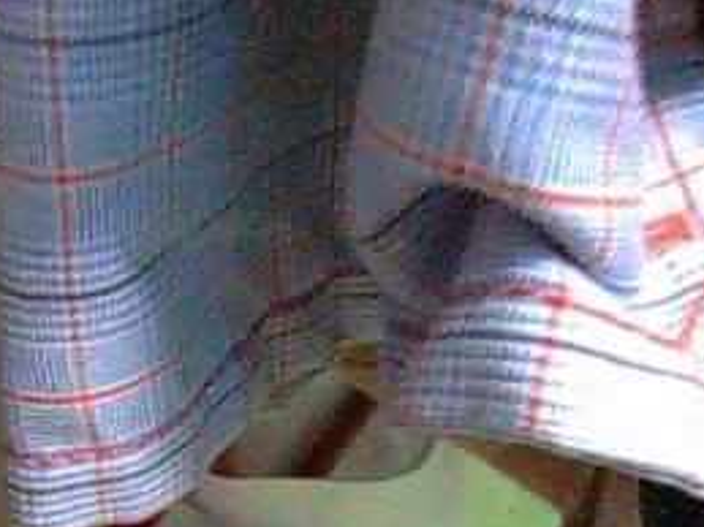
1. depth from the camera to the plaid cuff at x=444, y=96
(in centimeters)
about 6.5 cm
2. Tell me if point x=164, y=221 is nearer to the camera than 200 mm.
yes
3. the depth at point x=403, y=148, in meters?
about 0.067 m
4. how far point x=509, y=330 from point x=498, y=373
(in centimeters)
about 0.3 cm
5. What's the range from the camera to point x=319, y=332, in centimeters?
about 10.8 cm
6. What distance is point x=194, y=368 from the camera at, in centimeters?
about 9.8 cm
